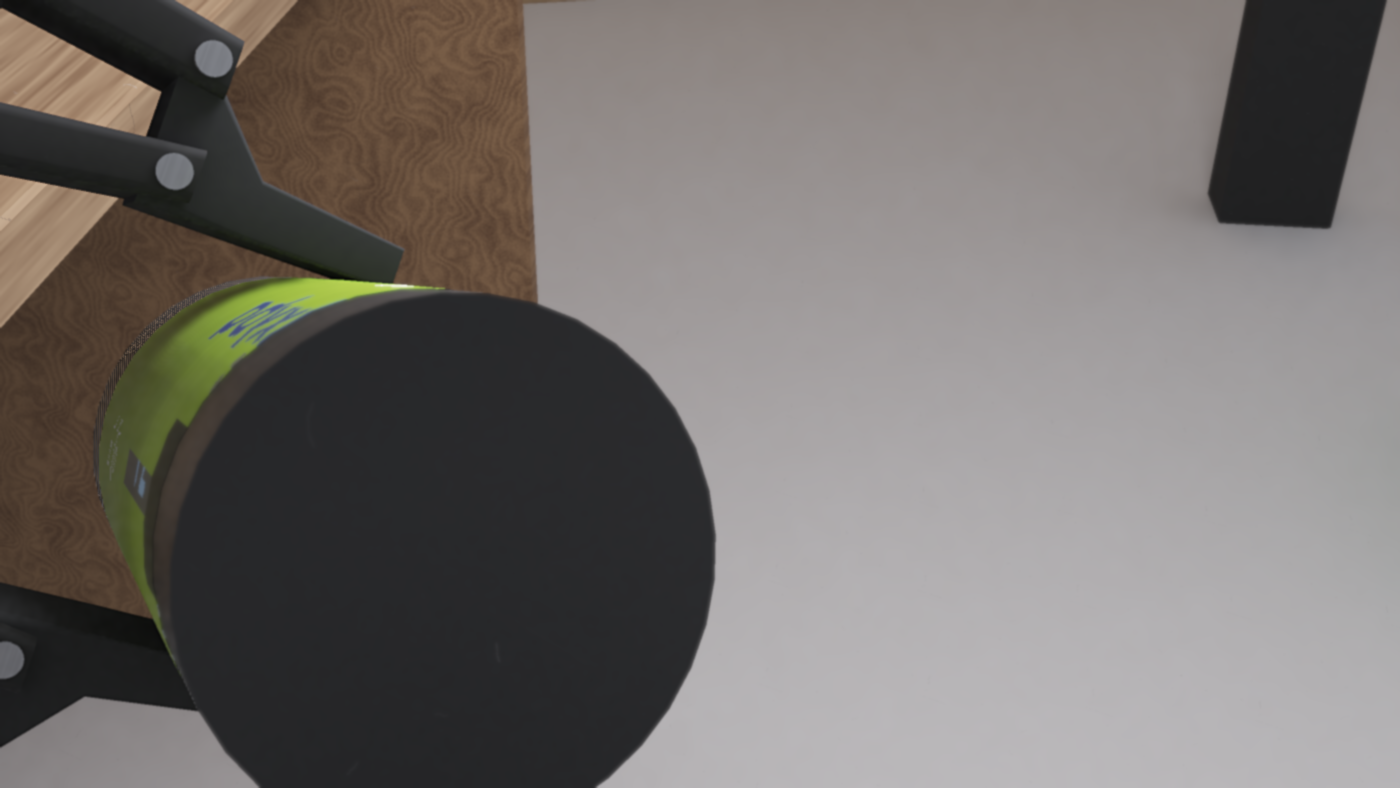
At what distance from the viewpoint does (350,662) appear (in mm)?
152

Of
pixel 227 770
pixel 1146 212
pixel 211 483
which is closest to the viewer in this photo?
pixel 211 483

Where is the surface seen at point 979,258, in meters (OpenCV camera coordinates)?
(0.405, -0.196, 2.351)

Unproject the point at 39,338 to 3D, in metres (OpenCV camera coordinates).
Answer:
(-0.556, -0.047, 1.366)

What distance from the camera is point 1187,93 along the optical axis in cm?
288.3

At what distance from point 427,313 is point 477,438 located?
13 millimetres

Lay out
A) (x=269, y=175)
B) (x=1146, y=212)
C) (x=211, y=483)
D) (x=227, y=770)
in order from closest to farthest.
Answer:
(x=211, y=483)
(x=269, y=175)
(x=227, y=770)
(x=1146, y=212)

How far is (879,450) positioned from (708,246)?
557 mm

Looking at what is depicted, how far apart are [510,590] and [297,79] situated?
1124 mm

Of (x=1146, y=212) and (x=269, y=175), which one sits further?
(x=1146, y=212)

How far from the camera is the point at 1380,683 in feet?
5.274

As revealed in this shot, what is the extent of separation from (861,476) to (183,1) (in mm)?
1332

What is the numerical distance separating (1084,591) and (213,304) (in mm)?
1593

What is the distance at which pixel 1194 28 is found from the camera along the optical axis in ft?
10.371

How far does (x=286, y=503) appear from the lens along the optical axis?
14.8cm

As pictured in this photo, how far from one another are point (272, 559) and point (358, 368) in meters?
0.019

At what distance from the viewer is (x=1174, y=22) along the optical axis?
318.8 cm

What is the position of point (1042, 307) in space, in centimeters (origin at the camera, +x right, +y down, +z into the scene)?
(47.1, -11.9, 223.3)

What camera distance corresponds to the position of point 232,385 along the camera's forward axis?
0.504 feet

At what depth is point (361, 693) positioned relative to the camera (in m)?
0.153

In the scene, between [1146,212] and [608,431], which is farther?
[1146,212]

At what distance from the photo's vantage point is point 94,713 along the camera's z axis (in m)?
1.554
